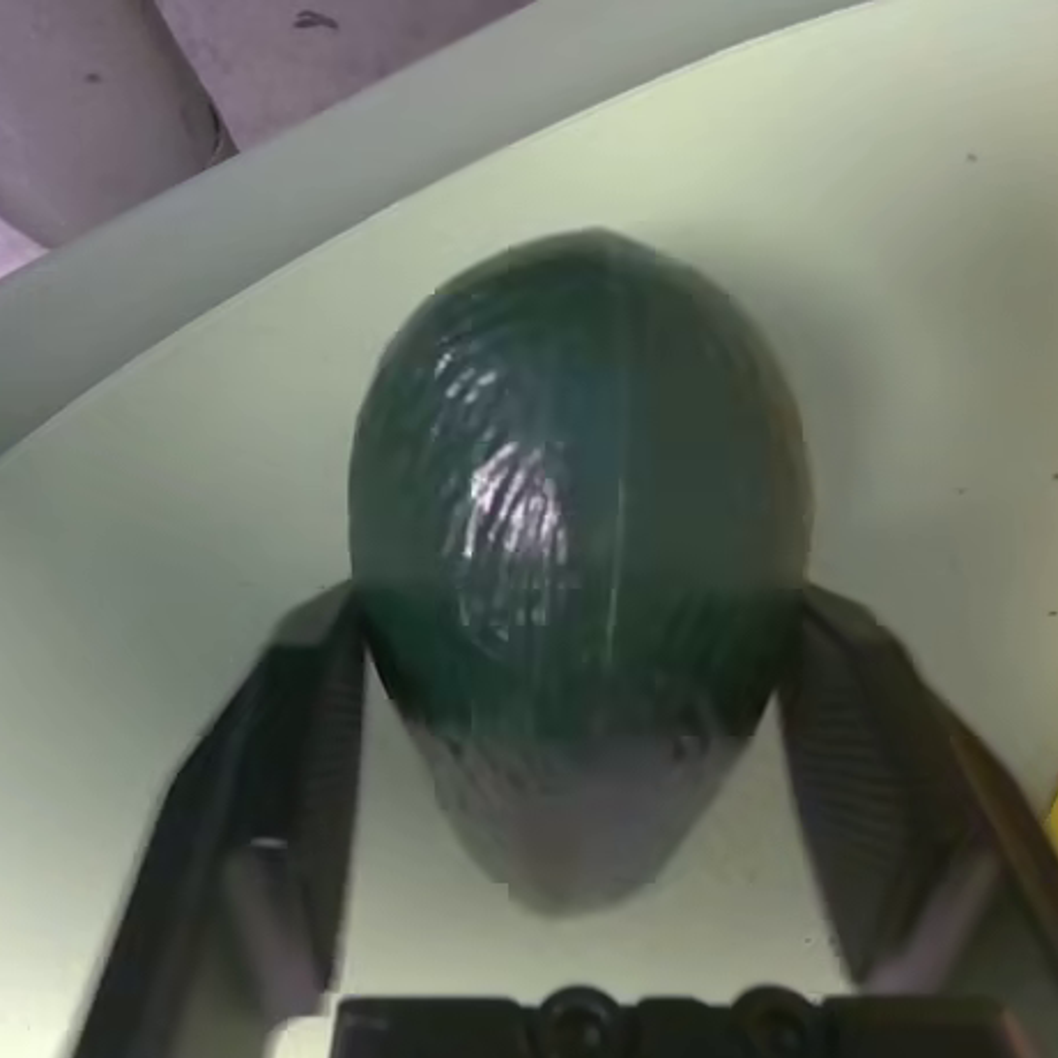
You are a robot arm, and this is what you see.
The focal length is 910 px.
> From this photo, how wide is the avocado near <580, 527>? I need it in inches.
2.1 inches
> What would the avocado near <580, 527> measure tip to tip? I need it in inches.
3.1 inches
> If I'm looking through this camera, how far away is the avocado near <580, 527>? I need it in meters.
0.094 meters
